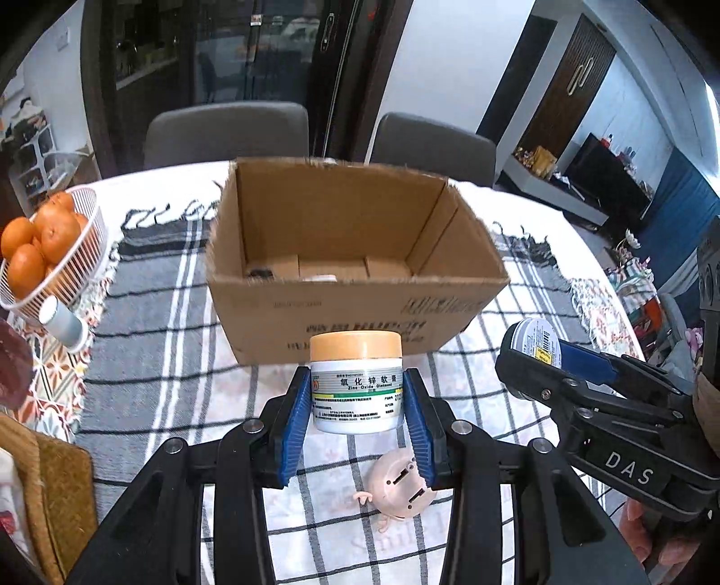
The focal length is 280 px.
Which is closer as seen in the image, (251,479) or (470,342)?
(251,479)

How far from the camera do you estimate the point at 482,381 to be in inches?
12.66

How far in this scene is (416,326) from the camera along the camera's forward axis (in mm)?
243

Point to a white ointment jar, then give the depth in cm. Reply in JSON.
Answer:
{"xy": [356, 383], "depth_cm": 10.3}

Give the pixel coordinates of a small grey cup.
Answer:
(63, 322)

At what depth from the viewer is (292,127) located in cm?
46.7

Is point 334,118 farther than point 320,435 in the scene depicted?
Yes

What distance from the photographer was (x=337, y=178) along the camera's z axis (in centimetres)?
25.8

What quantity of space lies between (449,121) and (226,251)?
1498 mm

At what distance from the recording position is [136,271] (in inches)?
11.59

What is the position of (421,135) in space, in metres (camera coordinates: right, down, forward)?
(0.157, -0.417, 0.570)

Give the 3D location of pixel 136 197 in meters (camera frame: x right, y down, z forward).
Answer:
(-0.416, -0.205, 0.369)

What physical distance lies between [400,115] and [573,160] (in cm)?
302.5

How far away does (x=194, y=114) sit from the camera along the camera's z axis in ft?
1.296

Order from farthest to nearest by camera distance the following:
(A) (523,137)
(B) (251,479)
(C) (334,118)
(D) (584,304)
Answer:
(A) (523,137), (C) (334,118), (D) (584,304), (B) (251,479)

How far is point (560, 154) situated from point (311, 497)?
11.383ft

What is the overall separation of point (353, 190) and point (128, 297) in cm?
31.5

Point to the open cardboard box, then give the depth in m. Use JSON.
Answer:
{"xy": [356, 306], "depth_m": 0.196}

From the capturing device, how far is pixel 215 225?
16.7 cm

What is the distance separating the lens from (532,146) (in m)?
2.035
